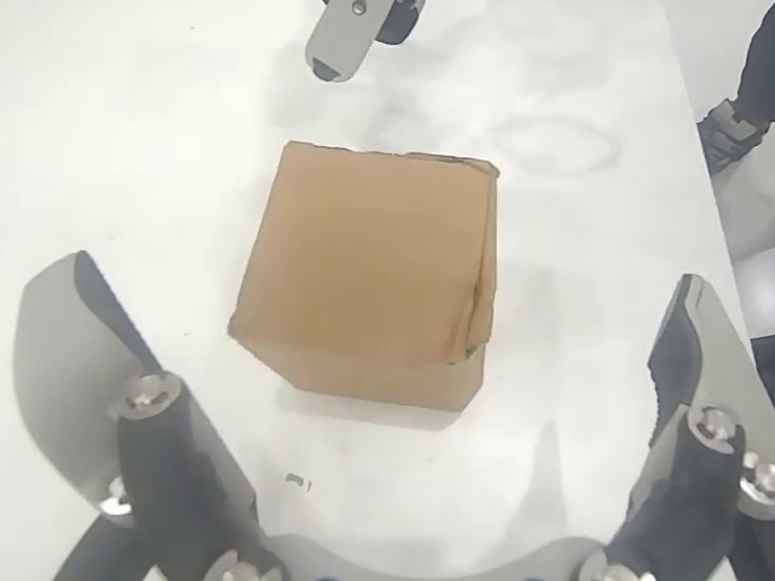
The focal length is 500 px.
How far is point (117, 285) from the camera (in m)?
0.262
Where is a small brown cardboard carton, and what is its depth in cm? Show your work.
Pixel: (368, 285)
Edge pixels: (250, 256), (494, 290)
Span in the image = sqrt((494 - 250)^2 + (290 - 256)^2) = 246 px
Actual span: about 8.3 cm
Distance = focal length * actual span / span in the image = 500 * 8.3 / 246 = 16.9 cm
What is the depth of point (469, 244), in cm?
16.9
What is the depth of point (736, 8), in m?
1.373
